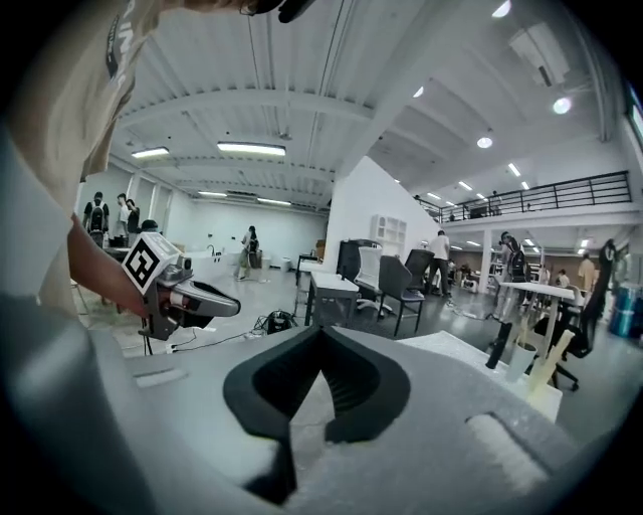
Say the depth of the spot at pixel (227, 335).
I'd say 1371 millimeters.
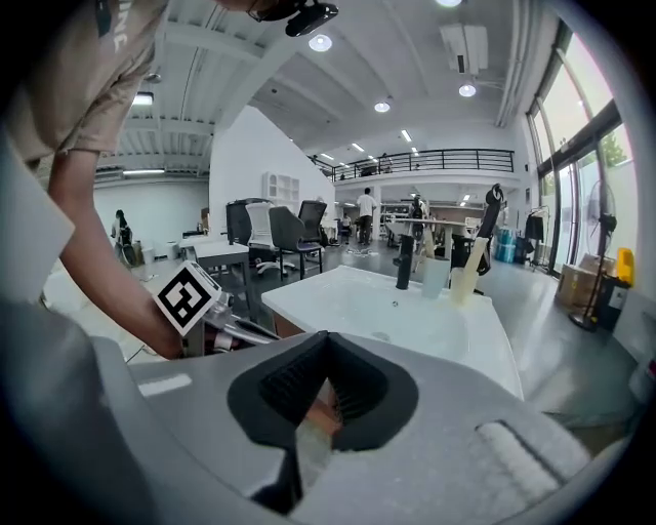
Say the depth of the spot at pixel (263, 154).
I'd say 2875 millimeters.
